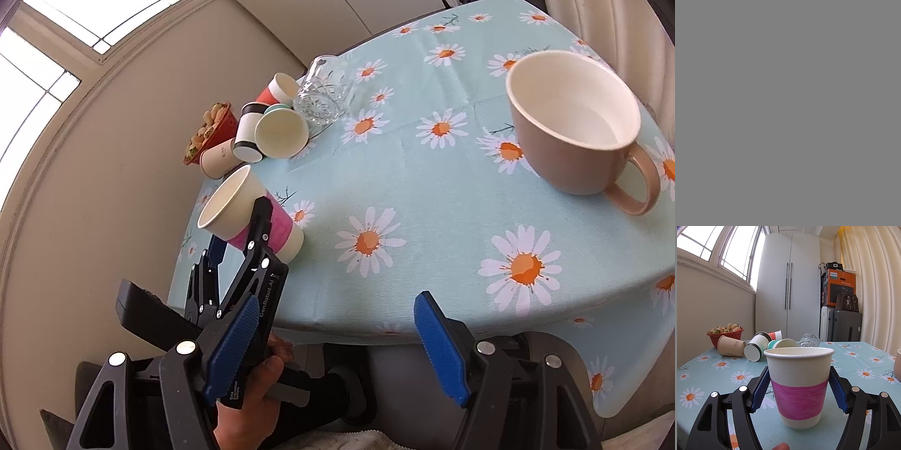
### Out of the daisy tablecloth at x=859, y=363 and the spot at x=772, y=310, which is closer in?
The daisy tablecloth at x=859, y=363

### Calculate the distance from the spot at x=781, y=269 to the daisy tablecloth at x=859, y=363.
1671mm

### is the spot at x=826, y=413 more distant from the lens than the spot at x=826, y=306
No

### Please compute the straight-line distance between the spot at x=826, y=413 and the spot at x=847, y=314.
1171mm

